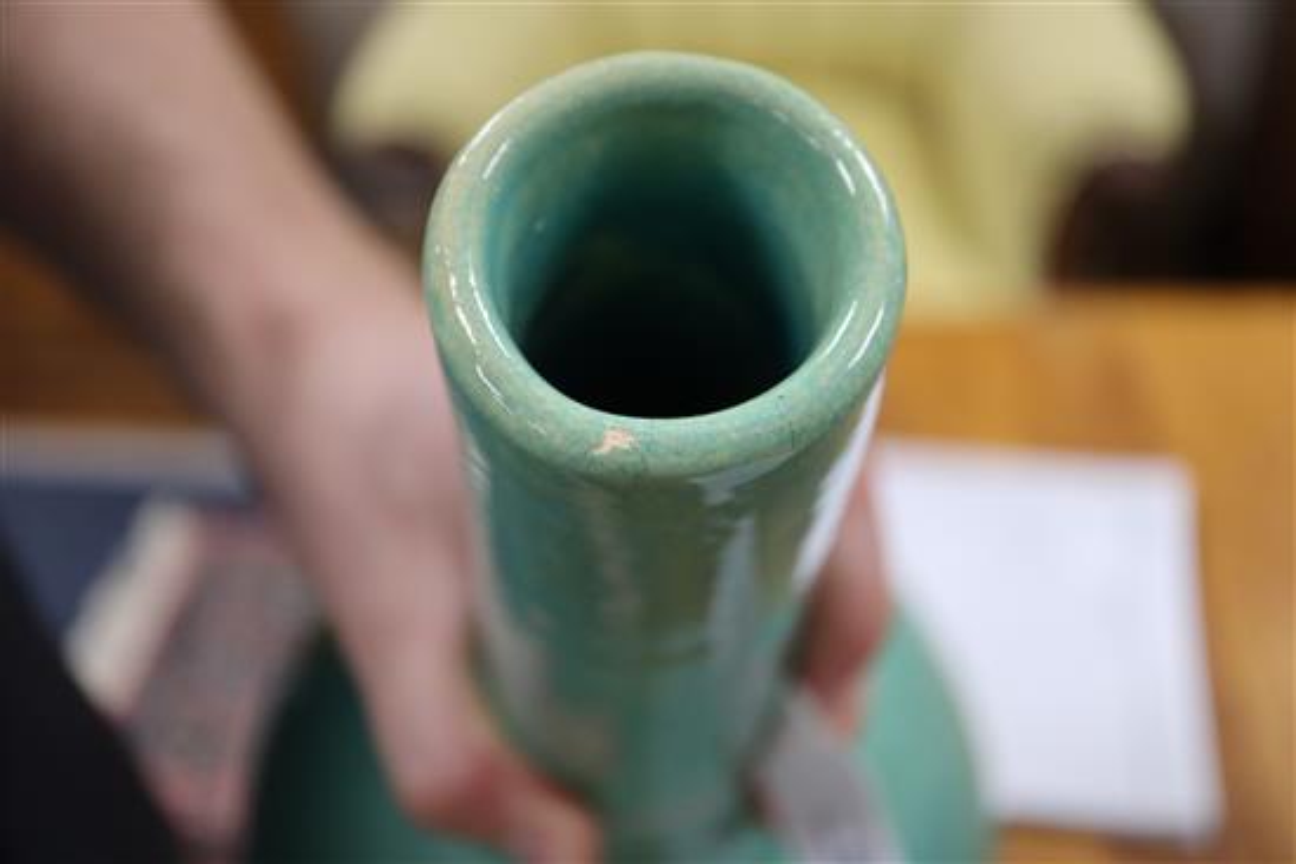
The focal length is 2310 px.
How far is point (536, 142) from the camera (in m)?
0.41
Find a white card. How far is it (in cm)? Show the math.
Pixel: (1063, 629)
Opposite edges: (950, 446), (1186, 841)
Size in the image = √((1186 - 950)² + (841 - 446)²) = 460 px
True size ≈ 16.7 cm
Depth = focal length × true size / size in the image = 2310 × 16.7 / 460 = 83.9 cm
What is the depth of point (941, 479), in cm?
89.2
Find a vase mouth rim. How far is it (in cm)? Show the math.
Pixel: (623, 434)
Opposite edges: (425, 283), (901, 307)
Size in the image = √((901 - 425)² + (307 - 283)²) = 477 px
True size ≈ 8.0 cm
Depth = focal length × true size / size in the image = 2310 × 8.0 / 477 = 38.7 cm
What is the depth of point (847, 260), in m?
0.40
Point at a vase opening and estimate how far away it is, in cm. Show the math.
Pixel: (663, 257)
Opposite edges: (510, 330), (830, 168)
Size in the image = √((830 - 510)² + (330 - 168)²) = 359 px
True size ≈ 6.9 cm
Depth = focal length × true size / size in the image = 2310 × 6.9 / 359 = 44.4 cm
